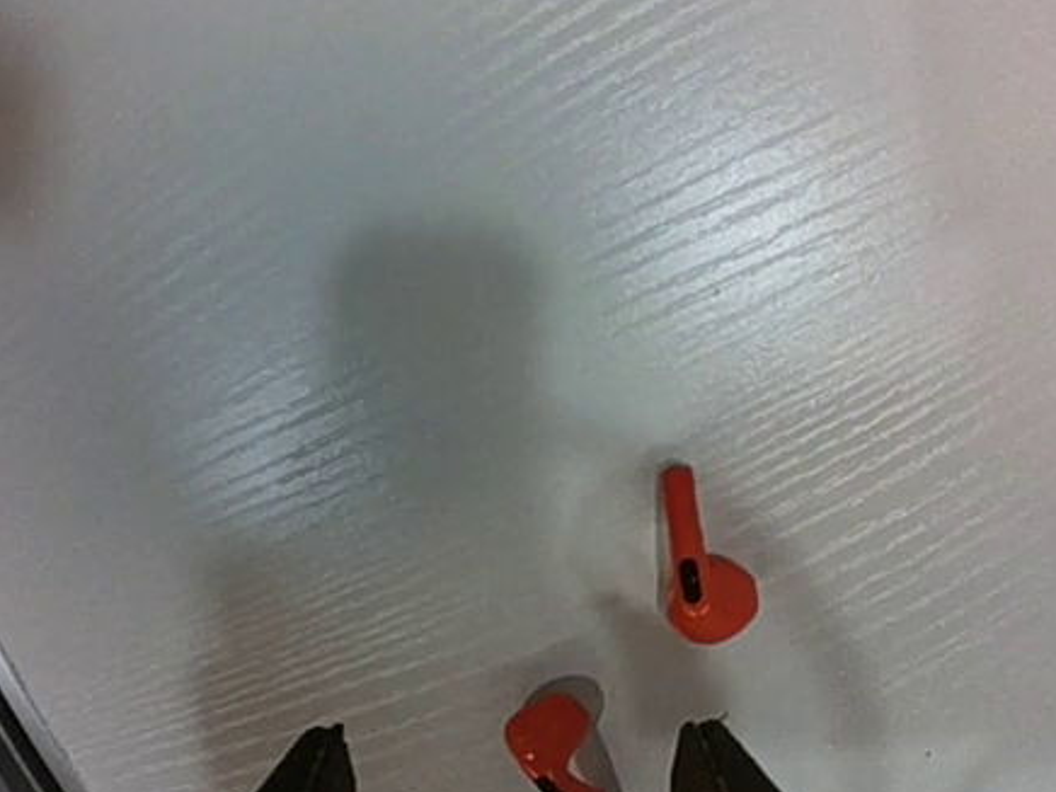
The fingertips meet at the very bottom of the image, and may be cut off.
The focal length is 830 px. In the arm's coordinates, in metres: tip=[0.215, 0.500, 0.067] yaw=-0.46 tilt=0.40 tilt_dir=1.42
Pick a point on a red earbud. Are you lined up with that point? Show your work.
Red earbud: pixel (543, 735)
Spot straight below the gripper: (547, 607)
Offset right in the image ≈ -0.001 m
Offset up in the image ≈ -0.023 m
Image right, in the arm's axes = (cos(yaw), sin(yaw)) = (cos(-0.46), sin(-0.46)) = (0.896, -0.444)
Image up, in the arm's axes = (-sin(yaw), cos(yaw)) = (0.444, 0.896)
Move = offset right × image right + offset up × image up = -0.001 × (0.896, -0.444) + (-0.023) × (0.444, 0.896) = (-0.011, -0.020) m
Goal = tip + move = (0.215, 0.500) + (-0.011, -0.020) = (0.204, 0.480) m
Length of the move = √((-0.011)² + (-0.020)²) = 0.023 m
Lined up (within 0.02 m)? 0.023 ≥ 0.02, so no
